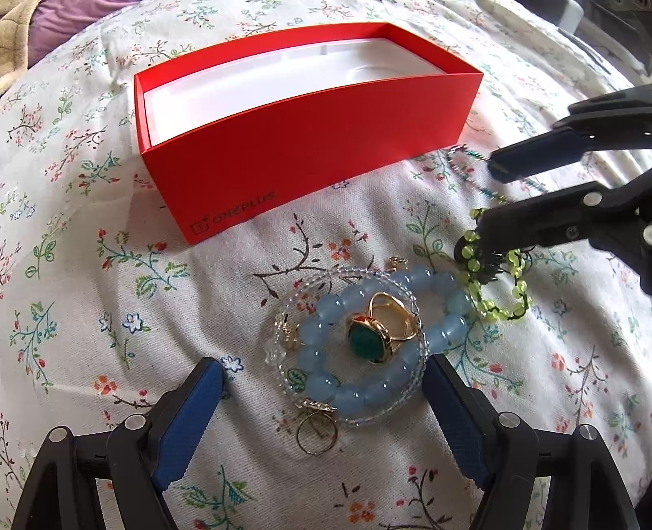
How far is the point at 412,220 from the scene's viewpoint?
144mm

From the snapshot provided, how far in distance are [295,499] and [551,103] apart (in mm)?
417

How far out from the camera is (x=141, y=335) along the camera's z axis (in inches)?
4.15

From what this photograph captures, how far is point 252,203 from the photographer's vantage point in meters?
0.13

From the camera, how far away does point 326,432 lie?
0.10 metres

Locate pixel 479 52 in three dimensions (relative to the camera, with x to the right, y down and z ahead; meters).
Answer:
(0.184, -0.269, 0.251)

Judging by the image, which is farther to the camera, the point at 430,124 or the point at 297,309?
the point at 430,124

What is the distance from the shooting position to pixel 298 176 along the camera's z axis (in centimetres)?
13.2

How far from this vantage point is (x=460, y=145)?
0.572 feet

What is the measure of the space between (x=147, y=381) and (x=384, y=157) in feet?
0.52

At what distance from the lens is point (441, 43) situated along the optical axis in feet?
0.81

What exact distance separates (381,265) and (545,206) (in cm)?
7.5

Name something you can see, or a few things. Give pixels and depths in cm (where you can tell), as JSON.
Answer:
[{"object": "blue bead bracelet", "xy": [383, 326]}, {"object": "clear bead bracelet", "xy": [294, 301]}, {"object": "green bracelet", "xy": [494, 294]}, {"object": "open red box", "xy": [309, 135], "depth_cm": 11.4}, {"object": "thin gold ring", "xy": [317, 434]}]

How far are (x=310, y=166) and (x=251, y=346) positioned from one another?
0.08 m

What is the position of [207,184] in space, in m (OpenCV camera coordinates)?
(-0.047, -0.035, 0.107)

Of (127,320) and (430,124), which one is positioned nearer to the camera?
(127,320)

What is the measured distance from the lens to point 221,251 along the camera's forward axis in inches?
5.09

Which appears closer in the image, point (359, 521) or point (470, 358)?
point (359, 521)
